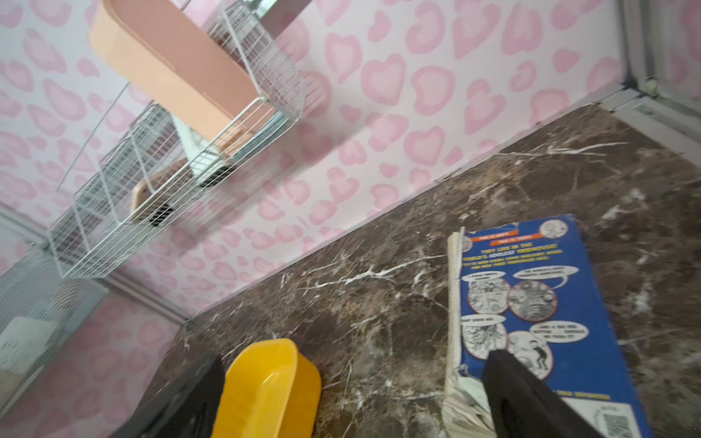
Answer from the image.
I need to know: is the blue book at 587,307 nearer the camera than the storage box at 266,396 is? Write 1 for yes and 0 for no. 1
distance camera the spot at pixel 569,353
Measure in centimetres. about 22 centimetres
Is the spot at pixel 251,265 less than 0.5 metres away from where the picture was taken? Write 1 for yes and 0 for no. 0
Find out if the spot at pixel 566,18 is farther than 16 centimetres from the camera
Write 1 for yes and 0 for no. 1
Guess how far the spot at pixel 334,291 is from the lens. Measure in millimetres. about 491 millimetres
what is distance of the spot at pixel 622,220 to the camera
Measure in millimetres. about 275 millimetres
